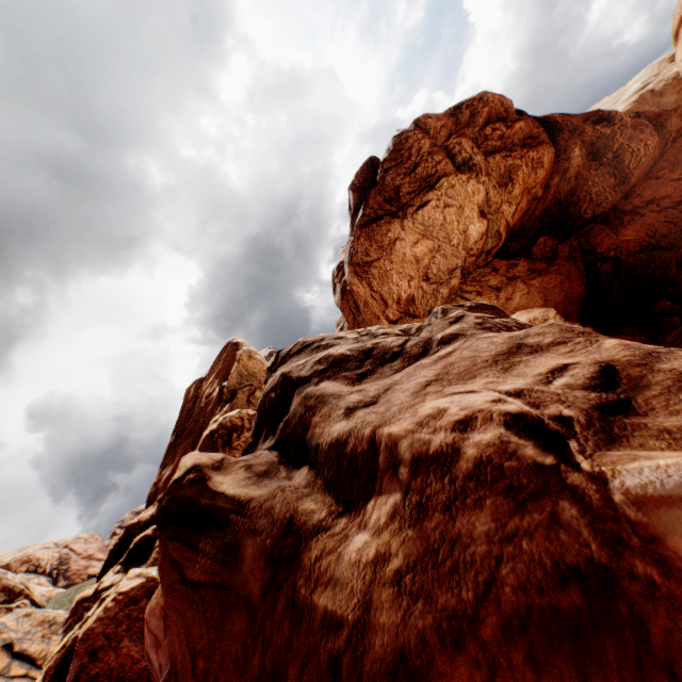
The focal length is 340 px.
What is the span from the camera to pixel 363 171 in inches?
1341

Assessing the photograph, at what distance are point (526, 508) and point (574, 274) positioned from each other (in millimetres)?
37172

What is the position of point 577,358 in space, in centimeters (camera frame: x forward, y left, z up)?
(639, -442, -33)

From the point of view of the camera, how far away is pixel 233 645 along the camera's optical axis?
5.95 m

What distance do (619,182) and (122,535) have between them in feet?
147

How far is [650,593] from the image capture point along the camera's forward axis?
9.84 ft

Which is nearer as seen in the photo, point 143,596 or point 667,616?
point 667,616

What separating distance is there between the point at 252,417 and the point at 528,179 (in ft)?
92.5

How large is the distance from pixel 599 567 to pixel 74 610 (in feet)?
73.1

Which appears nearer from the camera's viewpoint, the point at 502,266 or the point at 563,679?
the point at 563,679

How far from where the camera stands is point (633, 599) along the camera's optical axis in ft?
9.95

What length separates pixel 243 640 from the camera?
5.92 m

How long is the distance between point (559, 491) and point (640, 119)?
4006cm

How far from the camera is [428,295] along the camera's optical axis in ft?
99.2

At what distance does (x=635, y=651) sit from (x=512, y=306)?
32556 millimetres

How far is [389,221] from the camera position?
29.9m

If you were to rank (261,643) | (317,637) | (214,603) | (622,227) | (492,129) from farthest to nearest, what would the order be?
1. (622,227)
2. (492,129)
3. (214,603)
4. (261,643)
5. (317,637)

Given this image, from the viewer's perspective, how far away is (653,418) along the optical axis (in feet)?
14.4

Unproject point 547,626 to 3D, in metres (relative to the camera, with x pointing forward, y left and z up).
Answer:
(3.27, -1.98, -2.73)

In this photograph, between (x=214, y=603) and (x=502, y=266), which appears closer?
(x=214, y=603)

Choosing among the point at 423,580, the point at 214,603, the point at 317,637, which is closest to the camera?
the point at 423,580

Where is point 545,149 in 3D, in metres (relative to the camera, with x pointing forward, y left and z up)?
(27.27, -16.32, 15.29)

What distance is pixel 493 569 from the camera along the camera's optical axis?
370 centimetres
